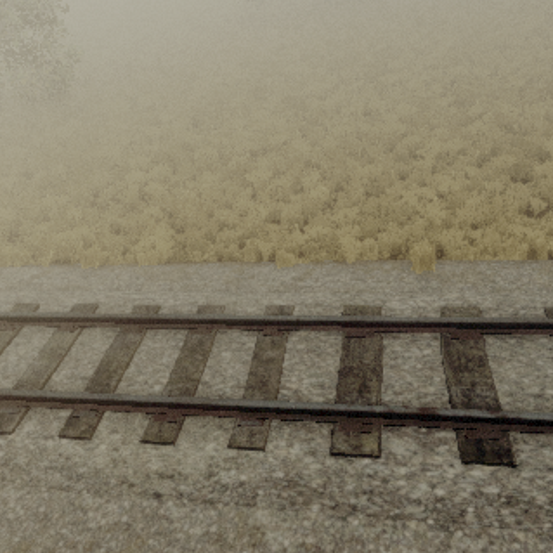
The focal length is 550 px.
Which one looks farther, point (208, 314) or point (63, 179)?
point (63, 179)

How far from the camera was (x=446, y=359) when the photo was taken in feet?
23.8

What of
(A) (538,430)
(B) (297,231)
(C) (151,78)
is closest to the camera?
(A) (538,430)

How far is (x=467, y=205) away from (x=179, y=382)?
6.58 metres

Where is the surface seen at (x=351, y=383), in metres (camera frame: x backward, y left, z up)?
(-7.14, -0.93, -1.29)

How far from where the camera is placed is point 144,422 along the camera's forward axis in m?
7.14

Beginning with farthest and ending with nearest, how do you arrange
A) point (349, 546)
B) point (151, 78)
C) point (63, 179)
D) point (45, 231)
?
point (151, 78), point (63, 179), point (45, 231), point (349, 546)

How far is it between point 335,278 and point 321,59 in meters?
14.7

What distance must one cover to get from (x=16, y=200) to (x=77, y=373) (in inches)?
305

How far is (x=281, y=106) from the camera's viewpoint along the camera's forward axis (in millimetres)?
17062

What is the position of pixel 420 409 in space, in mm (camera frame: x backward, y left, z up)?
(-6471, -1611, -1452)

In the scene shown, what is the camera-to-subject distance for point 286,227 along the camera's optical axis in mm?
11407

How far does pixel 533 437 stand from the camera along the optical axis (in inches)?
247

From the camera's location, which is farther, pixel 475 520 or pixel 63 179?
pixel 63 179

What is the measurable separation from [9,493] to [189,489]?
85.1 inches

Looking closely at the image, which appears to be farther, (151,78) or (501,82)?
(151,78)

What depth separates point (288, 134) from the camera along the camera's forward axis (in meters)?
14.8

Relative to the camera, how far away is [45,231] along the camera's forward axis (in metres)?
12.5

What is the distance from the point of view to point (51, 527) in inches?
250

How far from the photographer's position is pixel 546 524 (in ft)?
18.6

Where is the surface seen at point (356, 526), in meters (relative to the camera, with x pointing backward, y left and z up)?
(-5.94, -0.80, -2.45)

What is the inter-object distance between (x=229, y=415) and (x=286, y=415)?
0.70 m

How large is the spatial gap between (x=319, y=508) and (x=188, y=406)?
78.2 inches
